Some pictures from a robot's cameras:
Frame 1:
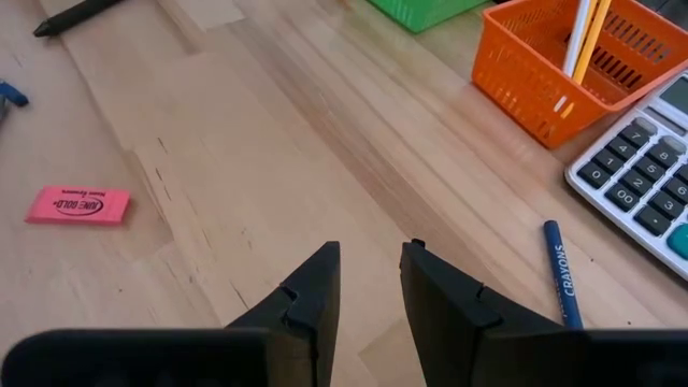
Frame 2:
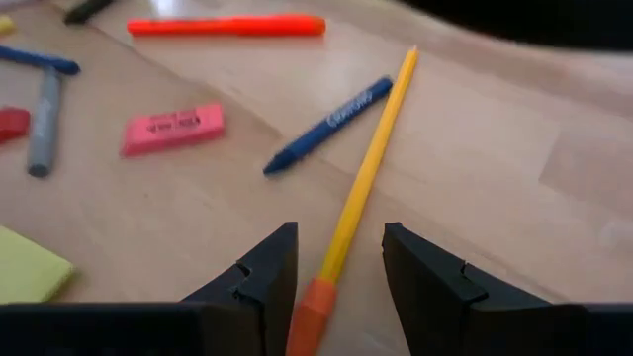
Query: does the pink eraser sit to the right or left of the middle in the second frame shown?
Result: left
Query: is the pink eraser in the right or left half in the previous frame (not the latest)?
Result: left
